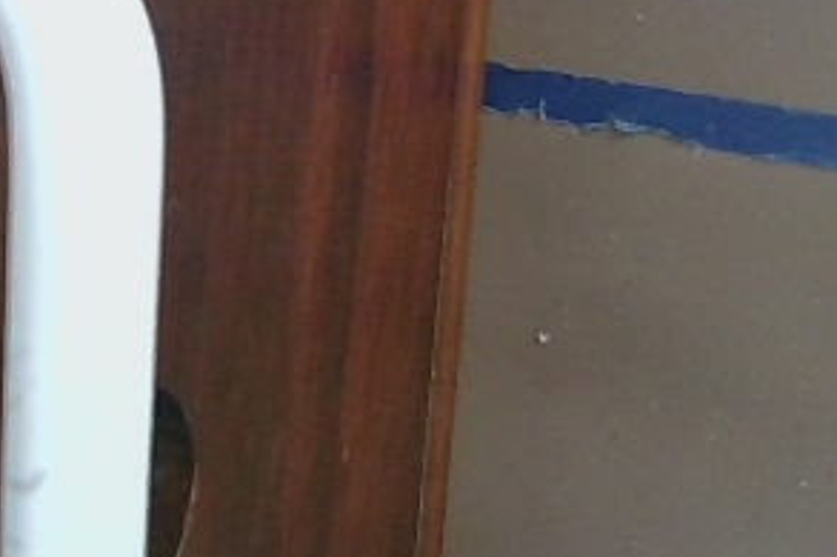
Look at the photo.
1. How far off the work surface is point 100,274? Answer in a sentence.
It's 161 millimeters up.
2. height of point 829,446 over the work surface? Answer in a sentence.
It's 0 millimeters up.
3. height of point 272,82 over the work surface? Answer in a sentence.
It's 79 millimeters up.
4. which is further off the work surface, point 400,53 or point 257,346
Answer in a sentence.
It's point 257,346.
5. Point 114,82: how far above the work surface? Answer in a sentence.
It's 159 millimeters up.
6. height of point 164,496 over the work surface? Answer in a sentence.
It's 99 millimeters up.
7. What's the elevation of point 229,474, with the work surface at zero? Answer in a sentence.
It's 83 millimeters up.
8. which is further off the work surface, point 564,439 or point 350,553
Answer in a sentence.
It's point 350,553.
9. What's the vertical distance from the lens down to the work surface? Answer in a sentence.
It's 245 millimeters up.
